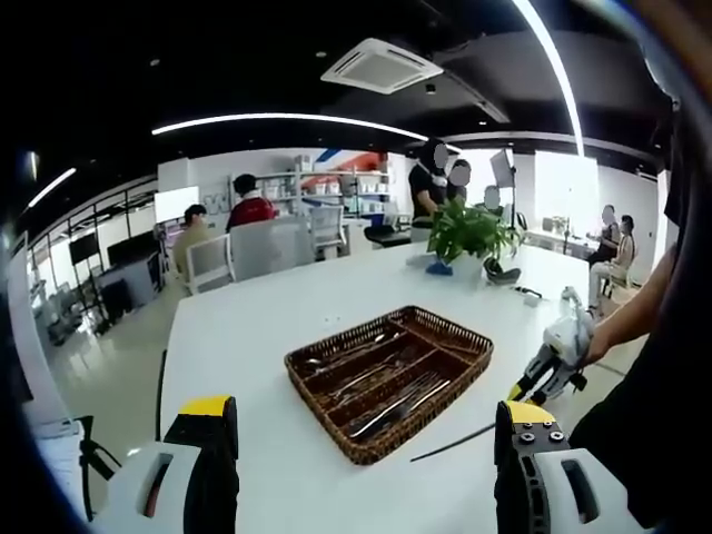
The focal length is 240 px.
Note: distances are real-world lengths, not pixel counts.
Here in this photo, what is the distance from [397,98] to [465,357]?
389.3 centimetres

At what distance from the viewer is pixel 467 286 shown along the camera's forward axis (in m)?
0.846

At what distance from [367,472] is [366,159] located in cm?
565.0

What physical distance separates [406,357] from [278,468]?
32.7cm

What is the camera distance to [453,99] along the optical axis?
2.667 m

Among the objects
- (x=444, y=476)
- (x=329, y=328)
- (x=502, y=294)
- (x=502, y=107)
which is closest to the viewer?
(x=444, y=476)

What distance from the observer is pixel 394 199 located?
5214mm

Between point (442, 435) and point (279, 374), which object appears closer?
point (442, 435)

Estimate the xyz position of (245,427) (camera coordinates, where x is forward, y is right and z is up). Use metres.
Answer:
(0.284, -0.196, -0.225)

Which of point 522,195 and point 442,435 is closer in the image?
point 442,435

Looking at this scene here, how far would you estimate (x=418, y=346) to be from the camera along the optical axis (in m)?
0.473

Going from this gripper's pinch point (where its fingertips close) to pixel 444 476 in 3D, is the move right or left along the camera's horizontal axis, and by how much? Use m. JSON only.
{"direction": "right", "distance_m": 0.103}

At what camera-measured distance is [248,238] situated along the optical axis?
1.132 metres

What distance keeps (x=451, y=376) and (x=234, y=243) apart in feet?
3.883

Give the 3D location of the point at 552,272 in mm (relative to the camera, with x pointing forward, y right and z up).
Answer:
(1008, 1017, 78)

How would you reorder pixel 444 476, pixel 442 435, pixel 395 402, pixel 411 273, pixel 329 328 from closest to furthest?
pixel 444 476, pixel 442 435, pixel 395 402, pixel 329 328, pixel 411 273

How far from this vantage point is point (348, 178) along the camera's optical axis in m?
4.548

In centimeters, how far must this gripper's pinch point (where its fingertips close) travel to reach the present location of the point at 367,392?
25.6

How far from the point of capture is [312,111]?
118.98 inches

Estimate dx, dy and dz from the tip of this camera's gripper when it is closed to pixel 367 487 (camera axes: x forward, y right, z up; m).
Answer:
(0.092, 0.001, -0.205)

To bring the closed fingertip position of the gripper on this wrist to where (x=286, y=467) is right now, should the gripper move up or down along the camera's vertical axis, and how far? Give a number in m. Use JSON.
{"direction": "down", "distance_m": 0.196}

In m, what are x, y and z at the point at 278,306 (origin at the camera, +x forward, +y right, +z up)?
(0.722, -0.293, -0.067)

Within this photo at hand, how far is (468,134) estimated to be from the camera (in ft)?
13.378

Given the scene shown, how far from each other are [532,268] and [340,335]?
1.126 meters

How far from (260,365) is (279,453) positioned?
23.1cm

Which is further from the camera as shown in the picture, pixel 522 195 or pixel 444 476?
pixel 522 195

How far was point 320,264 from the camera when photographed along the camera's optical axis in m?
1.165
